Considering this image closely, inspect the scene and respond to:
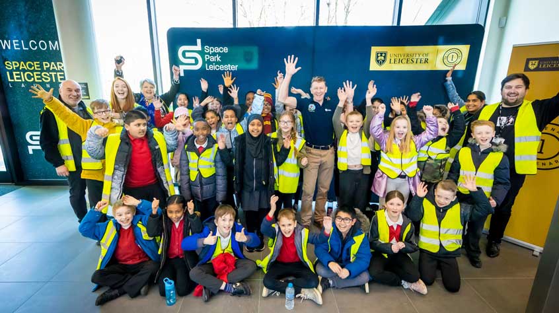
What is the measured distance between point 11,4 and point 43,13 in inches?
18.8

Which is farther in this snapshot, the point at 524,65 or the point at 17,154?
the point at 17,154

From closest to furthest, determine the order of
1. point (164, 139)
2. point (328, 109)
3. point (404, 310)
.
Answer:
point (404, 310) → point (164, 139) → point (328, 109)

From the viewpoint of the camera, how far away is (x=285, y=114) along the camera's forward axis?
2656 mm

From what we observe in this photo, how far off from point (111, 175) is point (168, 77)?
7.20 ft

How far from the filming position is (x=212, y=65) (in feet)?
12.4

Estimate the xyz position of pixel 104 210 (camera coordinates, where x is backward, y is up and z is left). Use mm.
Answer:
(-2199, -455, 1476)

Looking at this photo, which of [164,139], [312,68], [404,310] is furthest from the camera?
[312,68]

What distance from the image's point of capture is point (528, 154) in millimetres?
2551

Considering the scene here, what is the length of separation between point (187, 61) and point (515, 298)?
4493 millimetres

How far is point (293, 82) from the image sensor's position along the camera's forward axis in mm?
3809

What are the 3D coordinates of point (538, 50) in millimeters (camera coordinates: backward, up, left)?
(-2684, 1093, -2666)

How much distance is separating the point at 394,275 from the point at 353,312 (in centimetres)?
50

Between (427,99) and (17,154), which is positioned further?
(17,154)

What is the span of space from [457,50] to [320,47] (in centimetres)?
185

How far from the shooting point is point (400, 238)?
93.5 inches

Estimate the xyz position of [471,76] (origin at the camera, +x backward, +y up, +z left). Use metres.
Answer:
(-3.61, 1.11, -2.66)

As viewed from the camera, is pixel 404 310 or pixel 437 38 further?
pixel 437 38

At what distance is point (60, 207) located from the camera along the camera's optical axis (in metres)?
3.85

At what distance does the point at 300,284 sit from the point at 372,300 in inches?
24.3

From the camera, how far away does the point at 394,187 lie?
109 inches

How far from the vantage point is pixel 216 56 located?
12.3ft

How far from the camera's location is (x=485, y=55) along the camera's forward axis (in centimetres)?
399
